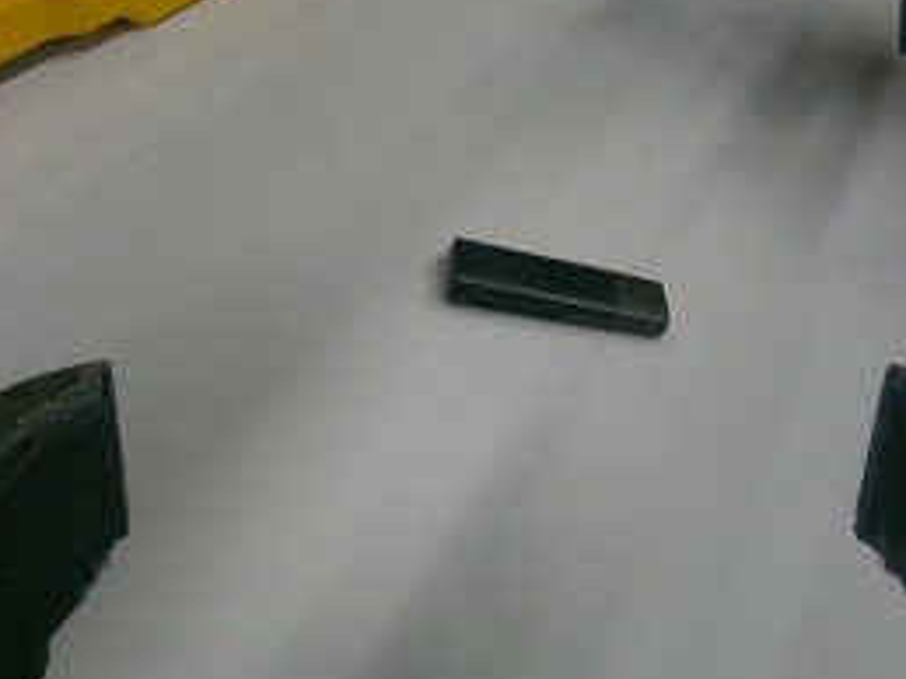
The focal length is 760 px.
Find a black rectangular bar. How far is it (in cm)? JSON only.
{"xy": [501, 278], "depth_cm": 19.7}
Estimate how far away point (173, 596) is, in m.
0.142
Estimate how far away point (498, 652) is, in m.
0.148
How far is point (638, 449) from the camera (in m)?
0.184
